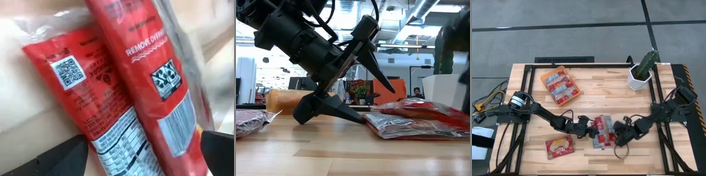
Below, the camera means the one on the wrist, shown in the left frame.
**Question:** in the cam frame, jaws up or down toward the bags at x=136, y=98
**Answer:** up

